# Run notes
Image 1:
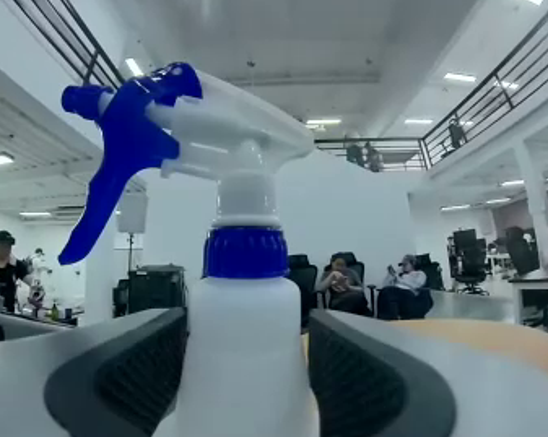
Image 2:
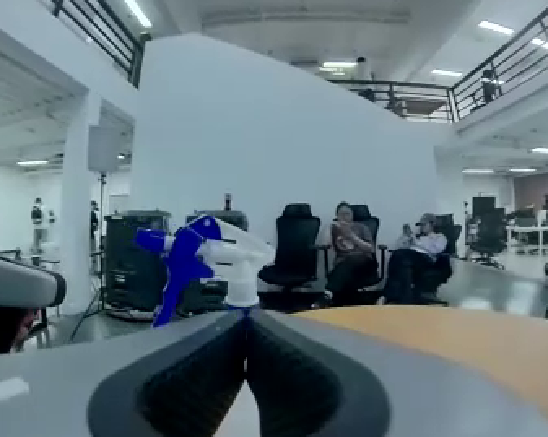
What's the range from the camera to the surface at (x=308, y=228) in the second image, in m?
2.43m
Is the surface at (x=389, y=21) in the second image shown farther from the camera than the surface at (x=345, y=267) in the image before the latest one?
Yes
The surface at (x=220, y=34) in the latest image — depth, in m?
4.82m
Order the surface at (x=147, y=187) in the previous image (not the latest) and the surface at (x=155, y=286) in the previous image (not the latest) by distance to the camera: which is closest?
The surface at (x=155, y=286) in the previous image (not the latest)
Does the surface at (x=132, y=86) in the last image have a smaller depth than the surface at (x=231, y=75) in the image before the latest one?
Yes
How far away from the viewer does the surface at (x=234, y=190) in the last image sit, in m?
2.49m
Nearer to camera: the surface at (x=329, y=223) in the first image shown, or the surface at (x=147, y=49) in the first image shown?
The surface at (x=329, y=223) in the first image shown
